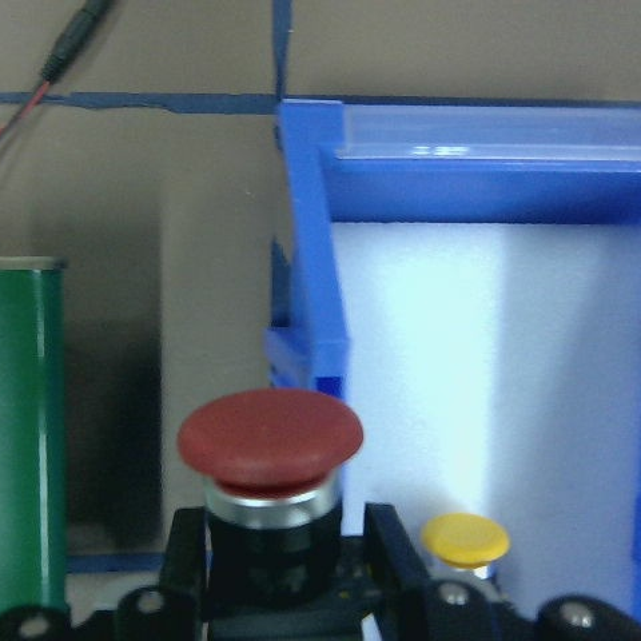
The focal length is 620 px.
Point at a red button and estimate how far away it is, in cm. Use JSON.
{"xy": [263, 441], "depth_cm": 13.1}
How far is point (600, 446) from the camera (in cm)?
30.8
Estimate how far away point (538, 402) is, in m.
0.305
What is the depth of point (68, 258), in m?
0.316
